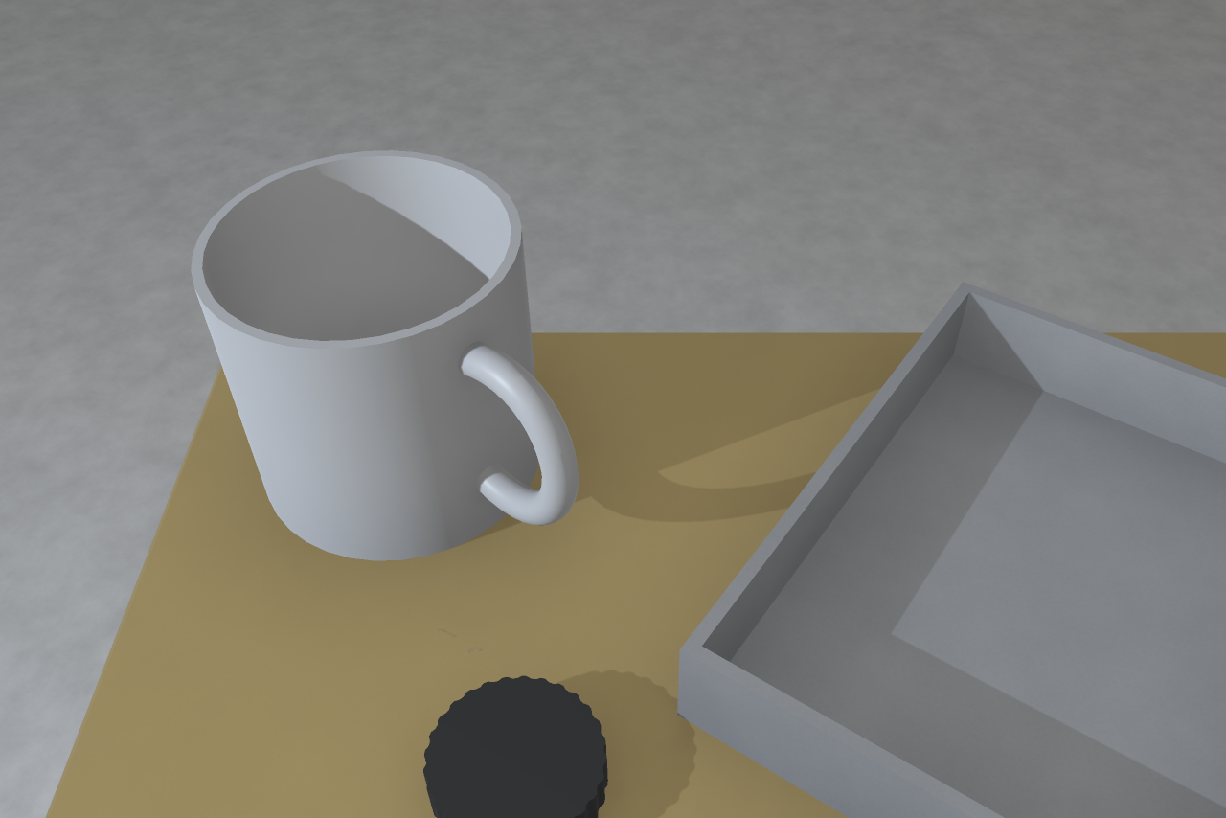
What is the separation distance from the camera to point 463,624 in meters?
0.331

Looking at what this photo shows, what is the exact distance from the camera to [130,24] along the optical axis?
249.6cm

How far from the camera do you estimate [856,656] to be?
317mm

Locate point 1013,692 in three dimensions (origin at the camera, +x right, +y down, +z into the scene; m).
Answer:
(0.107, 0.076, 0.308)

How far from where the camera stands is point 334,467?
12.56 inches

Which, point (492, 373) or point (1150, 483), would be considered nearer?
point (492, 373)

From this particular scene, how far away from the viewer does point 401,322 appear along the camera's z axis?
1.296 ft

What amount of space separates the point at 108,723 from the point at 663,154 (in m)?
1.879

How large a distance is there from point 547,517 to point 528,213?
1.700 metres

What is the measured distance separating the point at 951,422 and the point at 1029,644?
8.6 centimetres

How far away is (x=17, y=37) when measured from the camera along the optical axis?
246.2cm

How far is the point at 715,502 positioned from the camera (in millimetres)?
361

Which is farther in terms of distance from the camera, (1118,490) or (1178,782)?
(1118,490)

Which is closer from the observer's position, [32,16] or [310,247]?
[310,247]

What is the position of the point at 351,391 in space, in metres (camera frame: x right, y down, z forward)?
(-0.068, -0.005, 0.298)

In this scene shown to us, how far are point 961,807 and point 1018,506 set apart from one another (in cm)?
12.3

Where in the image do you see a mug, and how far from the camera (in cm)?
(397, 400), 30.3 cm

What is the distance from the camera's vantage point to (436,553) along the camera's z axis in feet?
1.146
